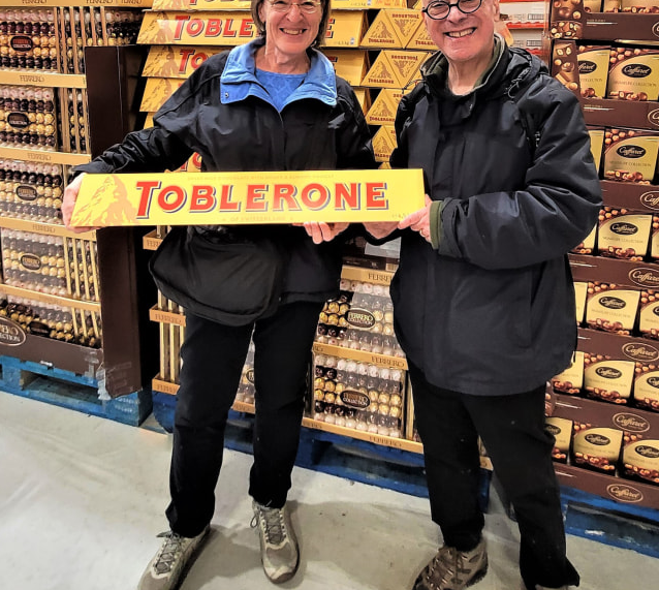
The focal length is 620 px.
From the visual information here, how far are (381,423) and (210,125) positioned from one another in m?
1.62

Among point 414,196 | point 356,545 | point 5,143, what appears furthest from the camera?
point 5,143

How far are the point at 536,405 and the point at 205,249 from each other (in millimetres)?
1118

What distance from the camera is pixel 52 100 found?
9.83ft

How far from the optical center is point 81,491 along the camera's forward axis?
109 inches

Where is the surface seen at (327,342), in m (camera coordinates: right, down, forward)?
(-0.01, 0.21, 2.82)

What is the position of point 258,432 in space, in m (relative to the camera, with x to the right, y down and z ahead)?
(-0.26, 0.50, 2.28)

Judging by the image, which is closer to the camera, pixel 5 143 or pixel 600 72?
pixel 600 72

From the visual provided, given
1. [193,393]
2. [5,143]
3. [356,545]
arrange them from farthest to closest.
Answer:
1. [5,143]
2. [356,545]
3. [193,393]

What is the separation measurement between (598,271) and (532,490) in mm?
885

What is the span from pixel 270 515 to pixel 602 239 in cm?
164

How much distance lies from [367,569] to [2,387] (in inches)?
92.5

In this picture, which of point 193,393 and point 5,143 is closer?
point 193,393

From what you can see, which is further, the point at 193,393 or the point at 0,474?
the point at 0,474

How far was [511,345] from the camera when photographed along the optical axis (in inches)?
66.8

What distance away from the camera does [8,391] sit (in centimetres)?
352

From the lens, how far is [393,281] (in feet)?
6.59

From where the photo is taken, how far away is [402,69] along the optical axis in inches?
102

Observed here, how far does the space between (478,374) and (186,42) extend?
6.55 ft

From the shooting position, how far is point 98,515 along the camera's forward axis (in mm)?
2639

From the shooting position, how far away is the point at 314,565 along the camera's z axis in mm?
2416

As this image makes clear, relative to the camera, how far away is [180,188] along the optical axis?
1.86 metres

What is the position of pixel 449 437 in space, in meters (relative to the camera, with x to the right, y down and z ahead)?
(0.40, 0.47, 2.07)
